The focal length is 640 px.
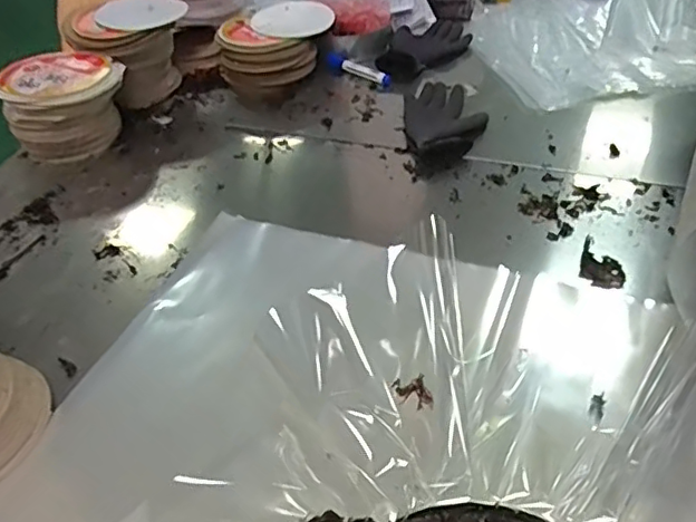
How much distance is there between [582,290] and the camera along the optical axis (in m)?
0.683

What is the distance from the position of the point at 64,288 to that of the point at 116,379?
0.164 metres

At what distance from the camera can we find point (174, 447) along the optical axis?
54.1cm

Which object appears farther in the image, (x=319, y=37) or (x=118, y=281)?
(x=319, y=37)

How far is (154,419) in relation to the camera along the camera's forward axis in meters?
0.568

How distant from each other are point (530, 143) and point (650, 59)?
339mm

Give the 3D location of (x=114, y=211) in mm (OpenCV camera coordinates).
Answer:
(-299, -63, 835)

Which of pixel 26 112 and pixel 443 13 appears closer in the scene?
pixel 26 112

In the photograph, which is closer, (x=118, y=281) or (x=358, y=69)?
(x=118, y=281)

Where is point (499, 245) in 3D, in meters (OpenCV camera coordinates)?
(0.176, -0.017, 0.737)

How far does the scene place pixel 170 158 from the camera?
91.1 cm

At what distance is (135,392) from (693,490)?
484 mm

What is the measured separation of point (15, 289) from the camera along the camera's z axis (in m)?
0.726

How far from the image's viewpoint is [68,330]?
668 millimetres

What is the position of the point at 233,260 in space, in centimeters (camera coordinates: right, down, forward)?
(-12.8, 0.0, 72.5)

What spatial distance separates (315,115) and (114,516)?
0.657 m

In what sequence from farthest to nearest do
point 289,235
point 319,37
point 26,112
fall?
point 319,37 > point 26,112 > point 289,235

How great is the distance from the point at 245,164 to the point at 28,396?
432mm

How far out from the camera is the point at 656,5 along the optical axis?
115.8 centimetres

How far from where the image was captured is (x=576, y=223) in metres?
0.757

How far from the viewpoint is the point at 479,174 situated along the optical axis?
0.843 m

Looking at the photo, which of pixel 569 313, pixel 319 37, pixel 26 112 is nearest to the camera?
pixel 569 313

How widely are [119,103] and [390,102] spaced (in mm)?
402
